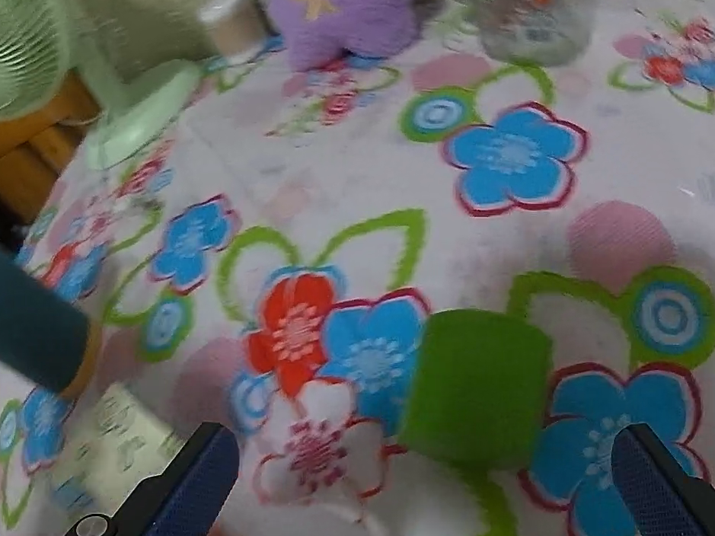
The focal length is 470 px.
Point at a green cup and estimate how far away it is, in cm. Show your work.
Location: (475, 407)
Edges: (463, 464), (497, 313)
Apparent size = sqrt((497 - 463)^2 + (464 - 313)^2) = 155 px
Physical size: about 5.2 cm
Depth = focal length * physical size / apparent size = 470 * 5.2 / 155 = 15.8 cm
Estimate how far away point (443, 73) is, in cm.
31.5
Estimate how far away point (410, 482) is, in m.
0.18
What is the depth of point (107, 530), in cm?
6.2
